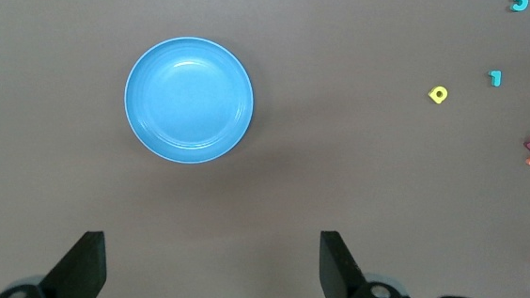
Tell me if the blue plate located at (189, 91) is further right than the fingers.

no

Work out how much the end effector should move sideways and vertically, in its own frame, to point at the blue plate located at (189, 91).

2.6 inches left / 1.6 inches up

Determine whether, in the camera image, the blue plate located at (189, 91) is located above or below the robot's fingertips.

above

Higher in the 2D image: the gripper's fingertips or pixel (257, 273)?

the gripper's fingertips

